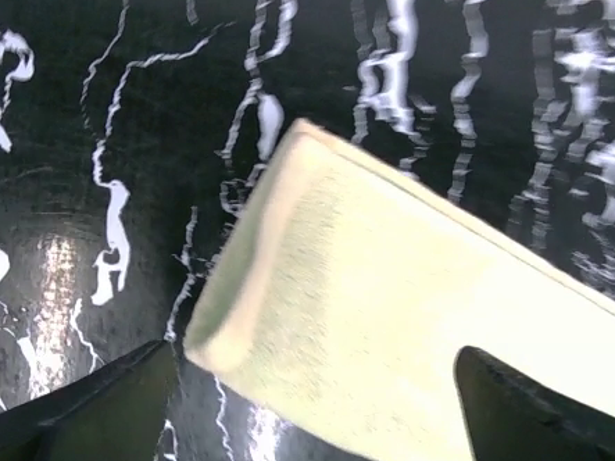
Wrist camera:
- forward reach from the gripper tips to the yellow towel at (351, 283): 0.083 m
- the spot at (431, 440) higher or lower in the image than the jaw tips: Lower
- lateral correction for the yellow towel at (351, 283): Right
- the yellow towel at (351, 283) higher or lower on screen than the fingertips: Higher
